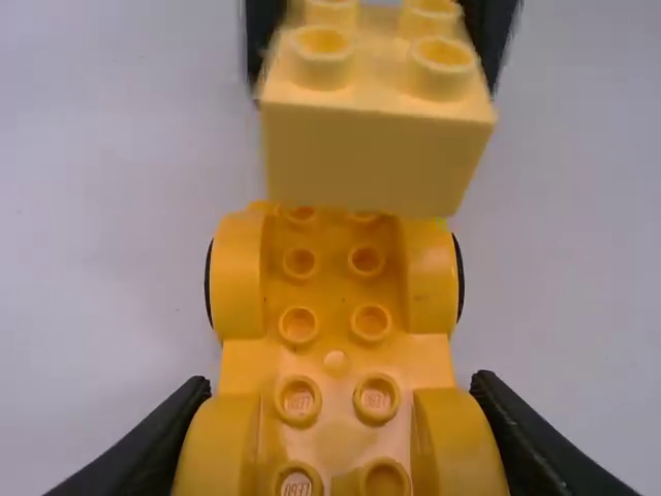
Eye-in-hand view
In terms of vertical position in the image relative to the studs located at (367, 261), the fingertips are further down.
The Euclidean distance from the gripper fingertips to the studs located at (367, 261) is 33 millimeters.
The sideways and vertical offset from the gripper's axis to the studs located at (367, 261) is 6 millimeters right and 26 millimeters up.
